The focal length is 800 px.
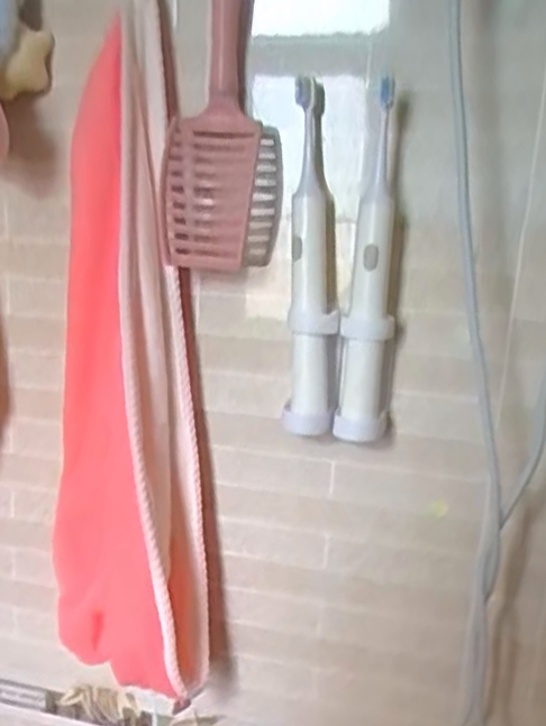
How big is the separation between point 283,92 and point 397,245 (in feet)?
0.482

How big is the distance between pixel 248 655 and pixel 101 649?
13.4 cm

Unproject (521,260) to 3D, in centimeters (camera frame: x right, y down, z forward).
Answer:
(18.0, -7.3, 59.5)

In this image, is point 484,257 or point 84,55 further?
point 84,55

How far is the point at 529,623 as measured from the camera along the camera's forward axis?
24.71 inches

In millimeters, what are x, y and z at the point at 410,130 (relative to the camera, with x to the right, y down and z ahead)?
(98, -165, 588)

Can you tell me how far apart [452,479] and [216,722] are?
322 mm

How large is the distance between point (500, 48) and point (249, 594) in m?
0.471

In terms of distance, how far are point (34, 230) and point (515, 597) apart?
49.4cm

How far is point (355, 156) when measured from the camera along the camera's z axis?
60.5 centimetres

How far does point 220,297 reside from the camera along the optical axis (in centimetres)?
66.1

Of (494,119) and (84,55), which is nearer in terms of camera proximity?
(494,119)

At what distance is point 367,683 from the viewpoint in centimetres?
67.6

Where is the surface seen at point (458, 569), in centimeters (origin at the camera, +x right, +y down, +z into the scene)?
(15.0, 16.7, 64.3)

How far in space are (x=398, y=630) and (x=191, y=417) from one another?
0.248 meters

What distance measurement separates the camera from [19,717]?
0.778m

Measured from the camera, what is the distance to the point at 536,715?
25.30 inches

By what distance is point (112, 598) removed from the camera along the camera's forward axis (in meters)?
0.643

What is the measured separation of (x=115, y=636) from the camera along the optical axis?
0.644 m

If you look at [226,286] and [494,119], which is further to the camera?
[226,286]

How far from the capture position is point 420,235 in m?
0.610
